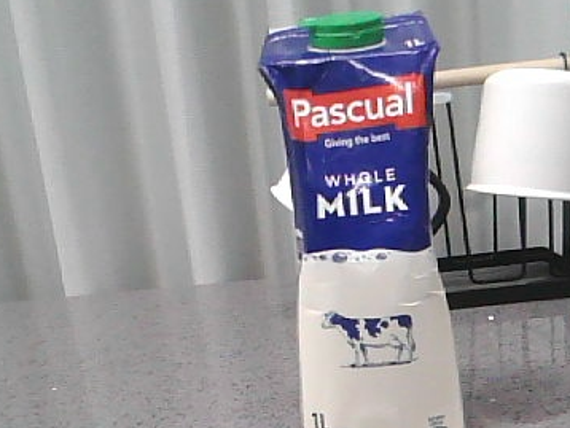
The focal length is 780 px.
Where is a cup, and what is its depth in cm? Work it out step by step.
Location: (537, 129)
Opposite edges: (545, 198), (561, 70)
Size in pixels = sqrt((561 - 545)**2 + (198 - 70)**2) = 129 px
Real size ~ 8.8 cm
Depth = focal length * real size / size in pixels = 780 * 8.8 / 129 = 53.2 cm
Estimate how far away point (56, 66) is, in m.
0.73
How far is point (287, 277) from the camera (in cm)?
79.4
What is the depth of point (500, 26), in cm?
75.4
